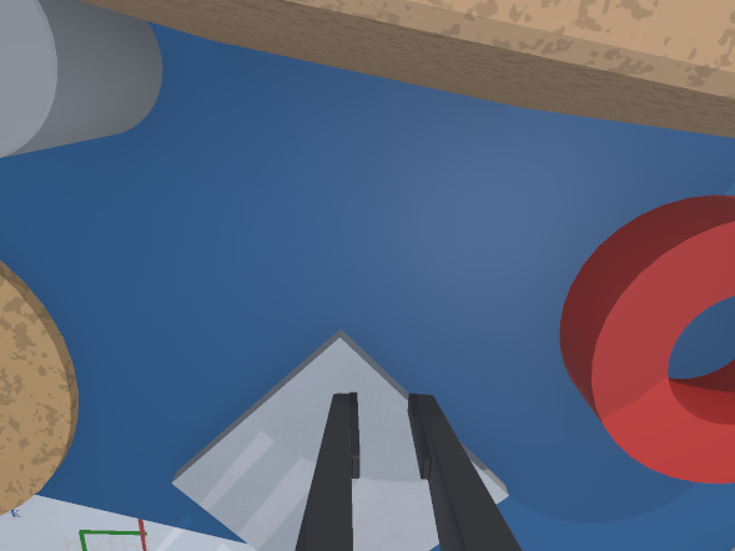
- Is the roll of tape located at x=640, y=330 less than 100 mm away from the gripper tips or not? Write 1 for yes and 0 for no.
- 1
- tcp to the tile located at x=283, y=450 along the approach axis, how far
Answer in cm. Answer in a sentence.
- The approach depth from the fingertips to the tile located at x=283, y=450 is about 0.9 cm.
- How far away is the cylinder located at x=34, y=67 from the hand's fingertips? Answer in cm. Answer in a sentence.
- Measured at the fingertips, my distance to the cylinder located at x=34, y=67 is 9.6 cm.
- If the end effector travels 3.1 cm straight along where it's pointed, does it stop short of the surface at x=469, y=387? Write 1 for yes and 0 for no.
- 0
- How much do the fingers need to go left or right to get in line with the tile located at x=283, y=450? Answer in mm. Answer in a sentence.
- The arm's lateral step to align the jaws with the tile located at x=283, y=450 is 25 mm to the left.
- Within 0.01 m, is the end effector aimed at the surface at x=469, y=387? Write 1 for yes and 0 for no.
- 0
